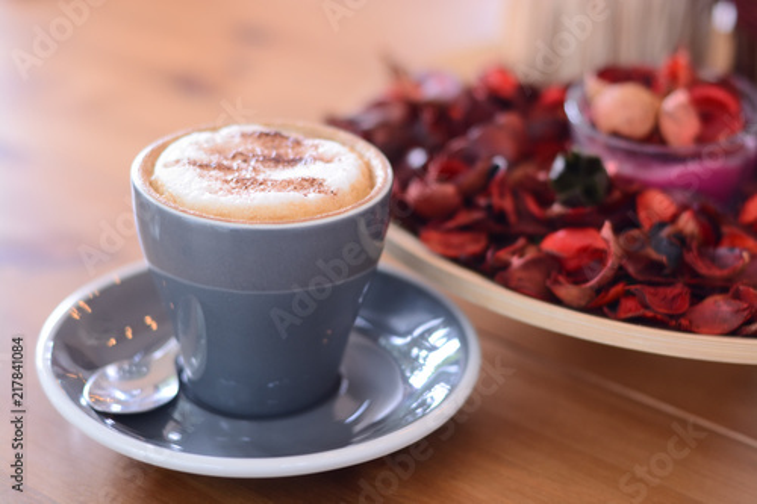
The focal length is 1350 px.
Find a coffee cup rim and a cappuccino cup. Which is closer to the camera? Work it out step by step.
Coffee cup rim: pixel (294, 126), depth ~ 47.1 cm
Cappuccino cup: pixel (262, 255), depth ~ 40.8 cm
Depths: 40.8 < 47.1
Closer to the camera: cappuccino cup
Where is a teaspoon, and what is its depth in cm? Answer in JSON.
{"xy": [135, 382], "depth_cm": 44.5}
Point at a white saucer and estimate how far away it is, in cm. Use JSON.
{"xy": [333, 433], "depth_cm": 43.8}
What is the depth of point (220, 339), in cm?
43.3
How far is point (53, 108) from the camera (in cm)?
66.3
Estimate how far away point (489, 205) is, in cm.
50.4
